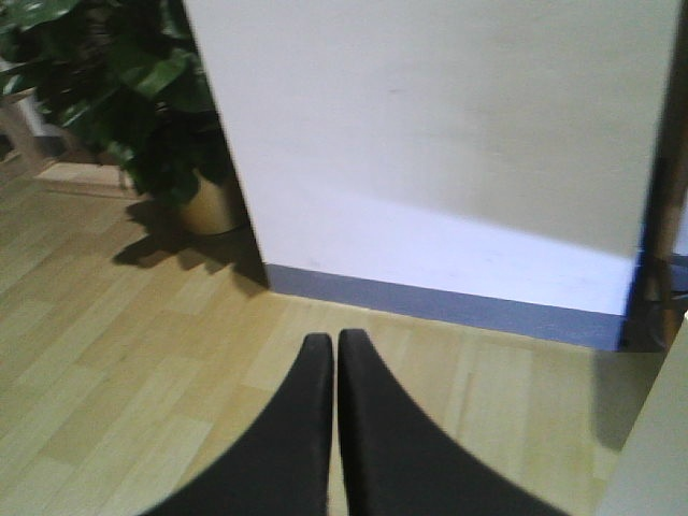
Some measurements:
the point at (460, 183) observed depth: 1.12 metres.
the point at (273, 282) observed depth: 1.58 metres.
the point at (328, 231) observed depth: 1.36 metres.
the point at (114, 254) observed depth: 1.92 metres.
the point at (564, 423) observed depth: 1.10 metres.
